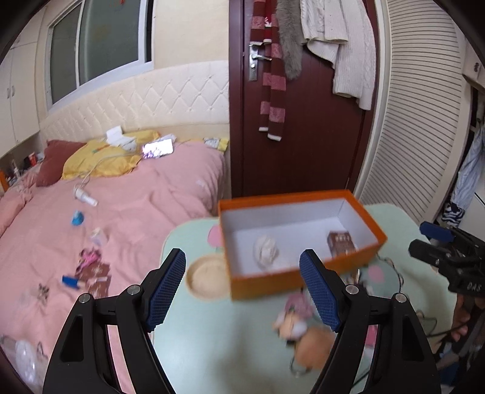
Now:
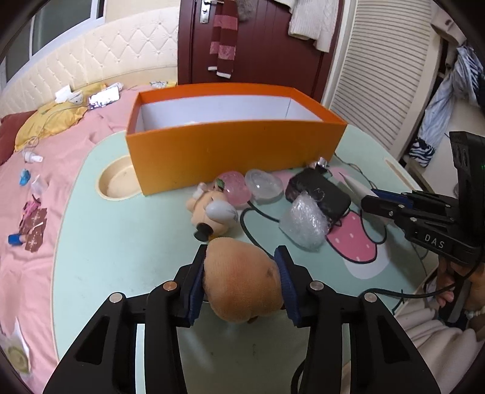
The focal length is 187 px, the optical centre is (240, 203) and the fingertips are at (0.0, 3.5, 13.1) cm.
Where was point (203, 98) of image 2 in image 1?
[272, 207]
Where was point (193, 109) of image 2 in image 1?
[264, 216]
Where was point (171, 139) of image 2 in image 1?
[265, 281]
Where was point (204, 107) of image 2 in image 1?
[275, 215]
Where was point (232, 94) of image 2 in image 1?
[296, 202]
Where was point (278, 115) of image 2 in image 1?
[332, 213]
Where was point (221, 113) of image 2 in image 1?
[288, 219]
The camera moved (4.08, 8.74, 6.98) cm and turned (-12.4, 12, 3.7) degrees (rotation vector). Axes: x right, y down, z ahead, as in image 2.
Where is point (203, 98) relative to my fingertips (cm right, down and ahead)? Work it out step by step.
Match in image 1: (272, 207)
Lens distortion: too large to triangulate
Depth ≈ 22.8 cm
Right of the camera ≈ -5.2 cm
Down from the camera ≈ -14.7 cm
From the fingertips = (right, down, depth) - fingertips = (-5.2, -14.7, 22.8) - (0.0, 3.5, 13.1) = (-5.2, -18.2, 9.7) cm
Would the fingertips close on that exact spot? no
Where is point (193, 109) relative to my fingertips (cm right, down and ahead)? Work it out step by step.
Match in image 1: (264, 216)
Lens distortion: too large to triangulate
Depth ≈ 23.6 cm
Right of the camera ≈ -6.8 cm
Down from the camera ≈ -13.3 cm
From the fingertips = (right, down, depth) - fingertips = (-6.8, -13.3, 23.6) - (0.0, 3.5, 13.1) = (-6.8, -16.8, 10.5) cm
Would the fingertips close on that exact spot? no
